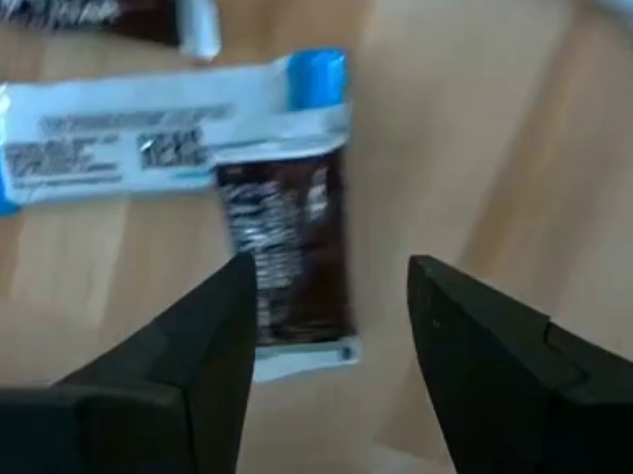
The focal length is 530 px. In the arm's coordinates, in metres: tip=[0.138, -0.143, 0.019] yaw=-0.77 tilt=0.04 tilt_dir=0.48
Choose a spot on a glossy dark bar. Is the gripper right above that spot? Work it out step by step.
Glossy dark bar: pixel (285, 249)
Spot straight below the gripper: (325, 232)
Error right in the picture: about -0.011 m
Error up in the picture: about -0.005 m
Picture right, in the arm's axes = (cos(yaw), sin(yaw)) = (cos(-0.77), sin(-0.77)) = (0.718, -0.696)
Picture up, in the arm's axes = (-sin(yaw), cos(yaw)) = (0.696, 0.718)
Move = error right * picture right + error up * picture up = -0.011 * (0.718, -0.696) + (-0.005) * (0.696, 0.718) = (-0.011, 0.004) m
New position = tip + move = (0.138, -0.143) + (-0.011, 0.004) = (0.127, -0.139) m
Distance to move = sqrt((-0.011)^2 + 0.004^2) = 0.012 m
Lined up (within 0.02 m)? 0.012 < 0.02, so yes
